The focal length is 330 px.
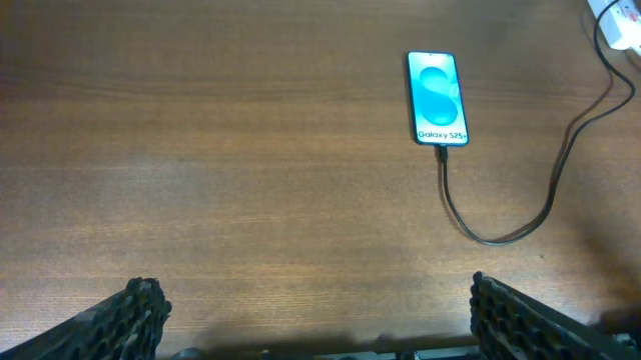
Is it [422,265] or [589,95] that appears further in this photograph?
[589,95]

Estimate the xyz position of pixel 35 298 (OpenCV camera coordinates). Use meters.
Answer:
(-0.300, 0.124, 0.339)

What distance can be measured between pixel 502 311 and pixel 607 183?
52.5 centimetres

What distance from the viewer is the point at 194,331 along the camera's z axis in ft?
1.127

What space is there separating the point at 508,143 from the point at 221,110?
1.332 ft

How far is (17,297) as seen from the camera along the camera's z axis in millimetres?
337

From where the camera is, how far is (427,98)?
469mm

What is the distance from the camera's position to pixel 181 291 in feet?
1.166

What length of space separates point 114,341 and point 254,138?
368 millimetres

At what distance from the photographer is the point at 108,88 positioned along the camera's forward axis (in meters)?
0.432

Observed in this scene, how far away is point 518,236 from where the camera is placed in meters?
0.417

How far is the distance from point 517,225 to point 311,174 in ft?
0.908

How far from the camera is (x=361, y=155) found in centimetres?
43.5

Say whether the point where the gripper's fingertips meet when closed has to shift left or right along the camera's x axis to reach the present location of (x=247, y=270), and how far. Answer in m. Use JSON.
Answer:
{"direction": "left", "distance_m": 0.083}

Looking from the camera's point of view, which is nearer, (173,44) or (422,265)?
(422,265)

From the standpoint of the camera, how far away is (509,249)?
0.410 meters

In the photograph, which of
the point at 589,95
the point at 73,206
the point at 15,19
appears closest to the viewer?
the point at 73,206

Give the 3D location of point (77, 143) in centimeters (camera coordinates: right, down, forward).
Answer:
(-30.3, -4.7, 40.1)

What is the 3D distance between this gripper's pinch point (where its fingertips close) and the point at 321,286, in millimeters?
290

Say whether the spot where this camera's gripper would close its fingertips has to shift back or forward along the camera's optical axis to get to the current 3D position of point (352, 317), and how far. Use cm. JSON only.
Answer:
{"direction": "forward", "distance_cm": 26.9}

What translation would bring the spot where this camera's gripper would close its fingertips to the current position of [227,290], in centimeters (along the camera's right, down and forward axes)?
(-10.3, 8.9, 26.6)

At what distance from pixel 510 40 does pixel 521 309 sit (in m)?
0.598

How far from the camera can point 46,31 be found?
0.453 metres

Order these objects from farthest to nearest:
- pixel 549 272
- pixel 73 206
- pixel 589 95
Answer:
pixel 589 95 > pixel 549 272 > pixel 73 206

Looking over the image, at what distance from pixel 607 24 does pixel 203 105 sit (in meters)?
0.687

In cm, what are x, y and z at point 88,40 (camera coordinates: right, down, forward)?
(-32.9, -19.9, 45.5)
